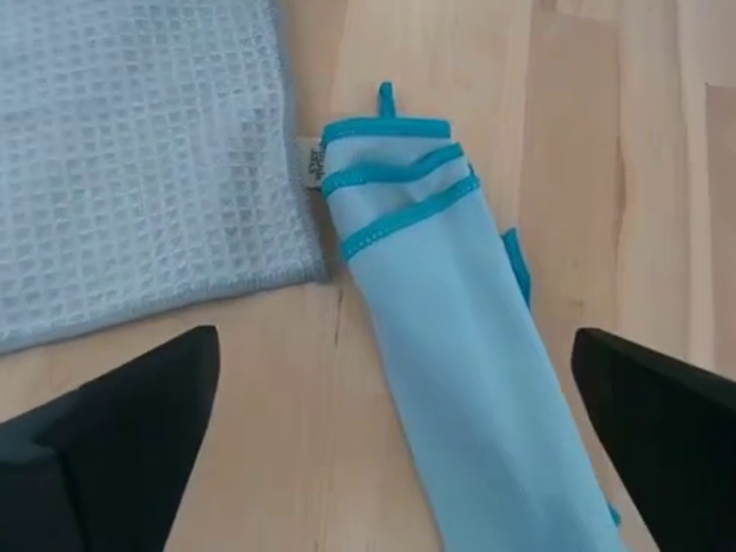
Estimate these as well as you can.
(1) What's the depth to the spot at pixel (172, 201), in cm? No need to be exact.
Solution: 20cm
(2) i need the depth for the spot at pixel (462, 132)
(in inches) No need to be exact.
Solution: 9in
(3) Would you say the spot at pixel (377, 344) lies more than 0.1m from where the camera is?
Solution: yes
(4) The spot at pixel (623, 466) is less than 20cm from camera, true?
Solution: yes
